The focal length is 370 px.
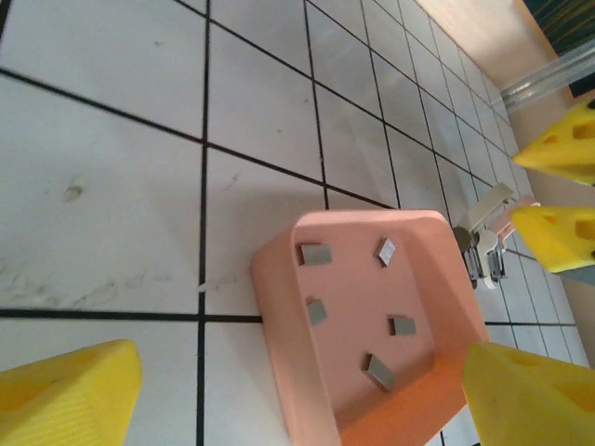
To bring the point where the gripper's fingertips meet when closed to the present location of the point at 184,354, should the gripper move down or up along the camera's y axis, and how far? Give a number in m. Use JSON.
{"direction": "down", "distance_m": 0.025}

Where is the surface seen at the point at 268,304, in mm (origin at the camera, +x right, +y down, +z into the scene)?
(-15, 42, 195)

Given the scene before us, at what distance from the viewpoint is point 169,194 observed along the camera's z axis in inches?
7.45

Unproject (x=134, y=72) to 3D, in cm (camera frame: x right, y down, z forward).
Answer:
(-8.8, -8.3, 19.8)

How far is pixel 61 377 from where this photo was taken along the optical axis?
0.071m

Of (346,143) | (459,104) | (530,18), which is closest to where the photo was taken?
(346,143)

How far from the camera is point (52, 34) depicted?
0.572 feet

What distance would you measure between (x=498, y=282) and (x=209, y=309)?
0.395m

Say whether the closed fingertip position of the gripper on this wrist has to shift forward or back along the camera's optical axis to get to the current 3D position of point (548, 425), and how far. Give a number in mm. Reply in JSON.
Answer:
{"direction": "back", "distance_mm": 30}

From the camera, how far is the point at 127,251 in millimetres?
166

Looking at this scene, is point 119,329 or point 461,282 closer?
point 119,329

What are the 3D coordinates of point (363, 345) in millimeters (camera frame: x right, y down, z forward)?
(46, 81, 248)

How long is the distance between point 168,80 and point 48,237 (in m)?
0.113

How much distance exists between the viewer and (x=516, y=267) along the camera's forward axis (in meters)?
0.509

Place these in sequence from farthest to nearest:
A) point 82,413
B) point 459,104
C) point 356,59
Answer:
point 459,104, point 356,59, point 82,413

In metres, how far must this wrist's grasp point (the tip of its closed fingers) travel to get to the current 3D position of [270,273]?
0.098

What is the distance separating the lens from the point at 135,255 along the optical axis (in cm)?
16.8

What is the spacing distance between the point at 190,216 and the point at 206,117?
0.067 m

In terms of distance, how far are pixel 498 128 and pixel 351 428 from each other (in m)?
0.655

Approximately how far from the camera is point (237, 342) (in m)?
0.188

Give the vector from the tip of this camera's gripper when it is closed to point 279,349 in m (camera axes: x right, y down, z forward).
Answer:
(-0.010, 0.030, 0.095)

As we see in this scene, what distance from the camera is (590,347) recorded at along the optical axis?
0.617m

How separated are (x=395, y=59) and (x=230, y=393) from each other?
42.6 cm

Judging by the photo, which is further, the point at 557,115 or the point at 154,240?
the point at 557,115

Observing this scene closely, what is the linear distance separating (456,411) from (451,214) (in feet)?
0.803

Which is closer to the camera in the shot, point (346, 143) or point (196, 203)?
point (196, 203)

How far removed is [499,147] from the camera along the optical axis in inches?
25.43
